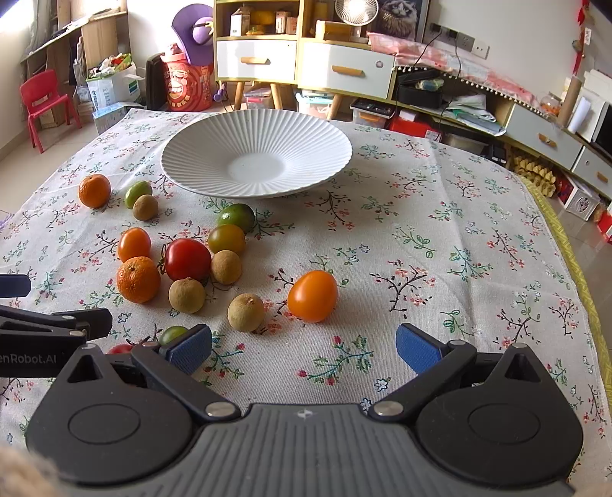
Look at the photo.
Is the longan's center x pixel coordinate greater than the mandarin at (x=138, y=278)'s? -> yes
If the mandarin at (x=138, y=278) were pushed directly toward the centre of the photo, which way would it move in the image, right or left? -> right
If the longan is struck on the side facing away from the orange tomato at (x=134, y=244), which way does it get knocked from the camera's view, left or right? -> left
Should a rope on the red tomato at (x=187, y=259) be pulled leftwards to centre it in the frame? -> no
